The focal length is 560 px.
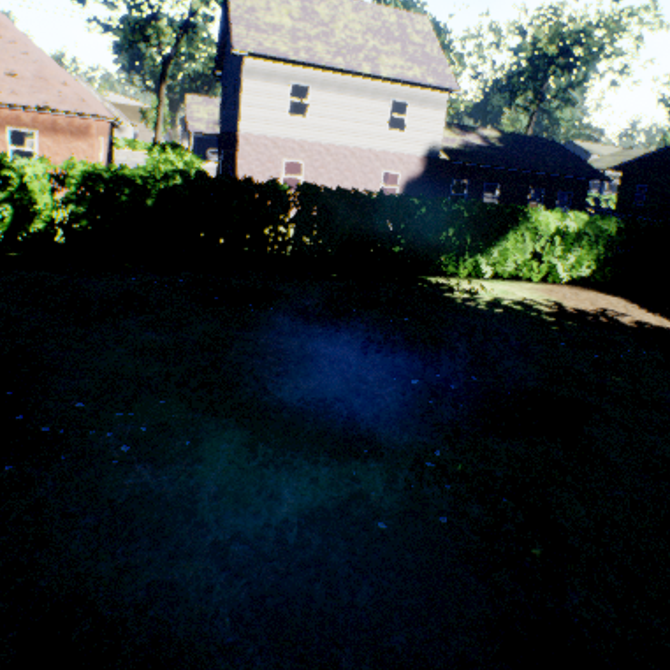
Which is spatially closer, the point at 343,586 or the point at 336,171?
the point at 343,586

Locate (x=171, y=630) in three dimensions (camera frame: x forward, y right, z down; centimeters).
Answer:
(405, -106, 193)

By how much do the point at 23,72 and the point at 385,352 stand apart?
2258 cm

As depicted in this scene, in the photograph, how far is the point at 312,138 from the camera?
1033 inches

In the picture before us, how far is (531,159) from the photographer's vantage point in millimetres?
30233

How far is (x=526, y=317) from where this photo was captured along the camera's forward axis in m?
12.7

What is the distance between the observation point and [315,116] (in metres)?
26.0

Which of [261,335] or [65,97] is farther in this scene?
[65,97]

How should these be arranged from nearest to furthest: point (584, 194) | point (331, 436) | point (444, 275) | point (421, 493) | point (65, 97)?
point (421, 493)
point (331, 436)
point (444, 275)
point (65, 97)
point (584, 194)

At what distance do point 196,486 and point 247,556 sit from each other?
1.09 metres

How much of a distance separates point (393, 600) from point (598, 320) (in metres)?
10.8

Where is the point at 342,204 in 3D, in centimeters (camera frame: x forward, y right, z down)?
(1445, 22, -342)

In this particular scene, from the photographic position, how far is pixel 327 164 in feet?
88.1

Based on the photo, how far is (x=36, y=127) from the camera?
76.5 ft

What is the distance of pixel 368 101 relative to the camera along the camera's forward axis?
26347 millimetres

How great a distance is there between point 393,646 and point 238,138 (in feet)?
81.7

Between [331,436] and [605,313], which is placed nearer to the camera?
[331,436]

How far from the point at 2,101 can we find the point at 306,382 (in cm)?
2151

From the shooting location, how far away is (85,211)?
13.2 m

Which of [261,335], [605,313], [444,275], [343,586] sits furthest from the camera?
[444,275]

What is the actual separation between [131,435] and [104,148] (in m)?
25.4

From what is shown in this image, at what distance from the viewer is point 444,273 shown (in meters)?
16.8

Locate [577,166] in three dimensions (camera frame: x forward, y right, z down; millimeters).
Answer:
(31071, 14293, -9938)
